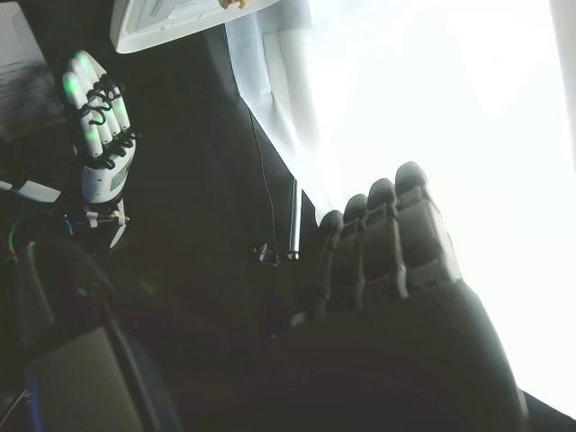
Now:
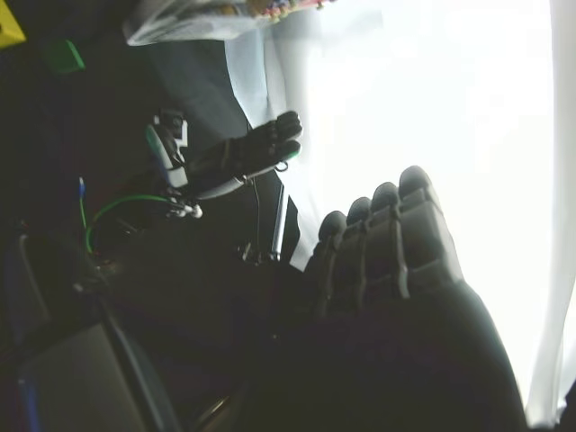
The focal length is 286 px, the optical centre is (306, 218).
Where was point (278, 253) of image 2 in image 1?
[296, 252]
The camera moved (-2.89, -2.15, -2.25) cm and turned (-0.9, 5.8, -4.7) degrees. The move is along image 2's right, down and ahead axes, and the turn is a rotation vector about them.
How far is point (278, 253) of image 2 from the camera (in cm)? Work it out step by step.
Match in image 1: (296, 252)
Lens distortion: small
Without the rotation = (296, 252) rotated by (0.9, -5.8, 4.7) degrees = (264, 246)
Shift in x = 264 - 278 = -14 px
Pixels from centre = 264 - 306 = -42 px
Depth = (focal length × move right - pixels from centre × move ahead) / shift = (286 × (-2.89) - (-42) × (-2.25)) / (-14) = (-826.54 - 94.5) / (-14) = -921.04 / (-14) = 65.8 cm
